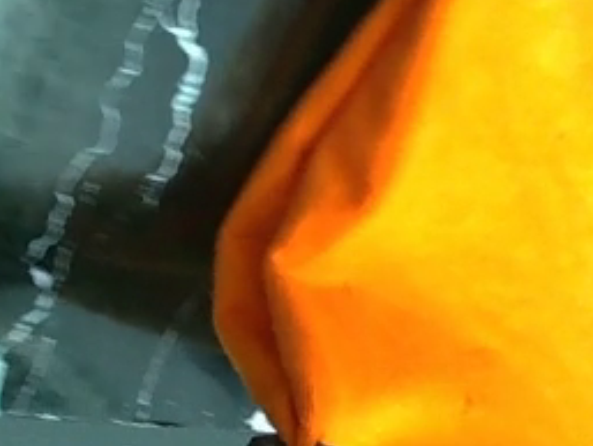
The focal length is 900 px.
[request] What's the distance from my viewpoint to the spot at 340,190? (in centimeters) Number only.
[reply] 16.4
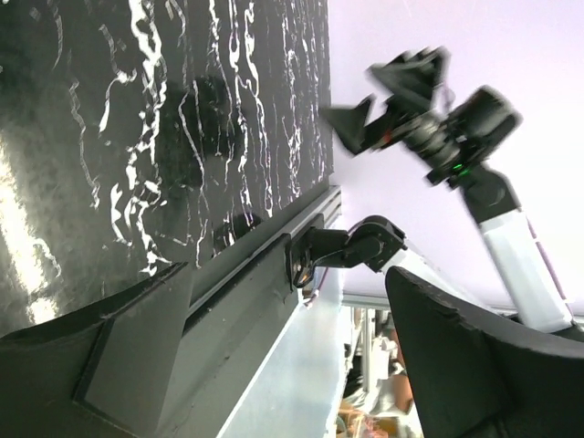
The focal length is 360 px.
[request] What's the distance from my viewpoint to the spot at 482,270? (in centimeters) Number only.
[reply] 81.1
